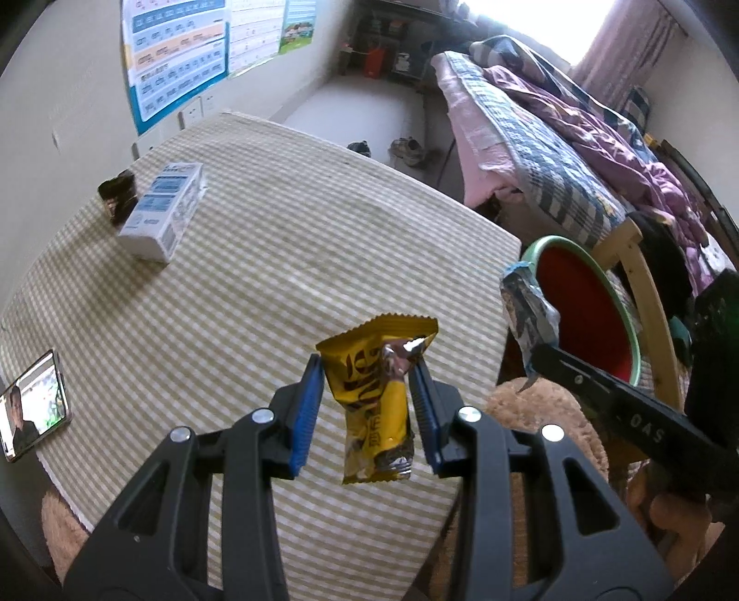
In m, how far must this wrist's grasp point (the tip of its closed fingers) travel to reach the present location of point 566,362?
0.120

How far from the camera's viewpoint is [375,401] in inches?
3.91

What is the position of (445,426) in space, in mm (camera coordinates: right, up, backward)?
(23, -39, -73)

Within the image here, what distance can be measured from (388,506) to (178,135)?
0.545m

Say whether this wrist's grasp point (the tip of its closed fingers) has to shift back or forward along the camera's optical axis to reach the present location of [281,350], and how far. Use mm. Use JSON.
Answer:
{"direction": "forward", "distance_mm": 84}

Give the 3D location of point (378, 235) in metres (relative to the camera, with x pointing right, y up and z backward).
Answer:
(0.011, 0.059, -0.299)

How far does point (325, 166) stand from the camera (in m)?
0.344

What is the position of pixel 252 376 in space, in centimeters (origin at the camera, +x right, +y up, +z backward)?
(-8.8, -6.5, -19.8)

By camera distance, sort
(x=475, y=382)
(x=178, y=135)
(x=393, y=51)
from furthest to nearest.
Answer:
1. (x=393, y=51)
2. (x=178, y=135)
3. (x=475, y=382)

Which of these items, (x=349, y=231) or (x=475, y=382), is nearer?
(x=475, y=382)

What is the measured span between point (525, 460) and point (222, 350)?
213 millimetres

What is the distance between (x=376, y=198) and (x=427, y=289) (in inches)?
5.06

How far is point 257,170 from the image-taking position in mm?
315

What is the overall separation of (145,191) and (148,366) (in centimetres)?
23.2

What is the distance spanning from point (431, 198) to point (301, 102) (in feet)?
4.692

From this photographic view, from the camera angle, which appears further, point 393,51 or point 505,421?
point 393,51

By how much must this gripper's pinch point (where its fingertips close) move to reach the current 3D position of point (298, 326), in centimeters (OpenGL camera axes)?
(-5.7, 0.5, -9.6)

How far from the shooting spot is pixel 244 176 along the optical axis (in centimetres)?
30.5

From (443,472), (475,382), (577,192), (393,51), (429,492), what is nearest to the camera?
(443,472)

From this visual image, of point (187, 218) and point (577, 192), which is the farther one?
point (577, 192)

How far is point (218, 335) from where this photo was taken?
206 mm

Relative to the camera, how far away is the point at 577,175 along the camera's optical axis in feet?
1.566

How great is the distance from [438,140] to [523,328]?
1278mm

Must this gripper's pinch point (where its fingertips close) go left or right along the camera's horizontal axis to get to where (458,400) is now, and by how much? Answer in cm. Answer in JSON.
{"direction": "right", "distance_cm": 3.1}

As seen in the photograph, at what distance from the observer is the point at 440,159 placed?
3.526ft

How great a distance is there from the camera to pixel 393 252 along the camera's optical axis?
0.951 feet

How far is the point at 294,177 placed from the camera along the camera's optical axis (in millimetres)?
320
